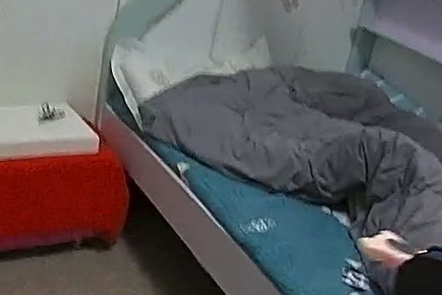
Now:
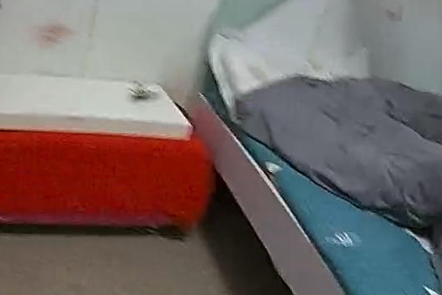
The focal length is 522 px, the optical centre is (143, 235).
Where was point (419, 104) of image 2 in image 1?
[323, 85]
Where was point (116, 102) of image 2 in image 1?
[26, 125]
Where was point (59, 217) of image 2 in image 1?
out of view
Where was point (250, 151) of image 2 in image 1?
[159, 154]
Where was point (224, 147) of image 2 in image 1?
[134, 154]
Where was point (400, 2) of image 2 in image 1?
out of view
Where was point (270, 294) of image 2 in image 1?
[201, 290]
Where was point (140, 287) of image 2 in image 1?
out of view
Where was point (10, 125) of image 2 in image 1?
out of view
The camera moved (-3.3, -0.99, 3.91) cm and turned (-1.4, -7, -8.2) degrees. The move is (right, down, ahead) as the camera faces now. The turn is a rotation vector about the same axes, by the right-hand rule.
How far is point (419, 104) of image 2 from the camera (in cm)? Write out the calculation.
Match in image 1: (323, 85)
Lens distortion: too large to triangulate
Depth ≈ 145.1 cm
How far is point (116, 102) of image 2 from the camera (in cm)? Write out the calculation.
Match in image 1: (26, 125)
Lens distortion: small
Corrected for the turn = (26, 125) rotated by (1.4, 7, 8.2) degrees = (108, 103)
Parallax in x = 108 - 116 = -8 px, too small to triangulate
Depth ≈ 148.5 cm
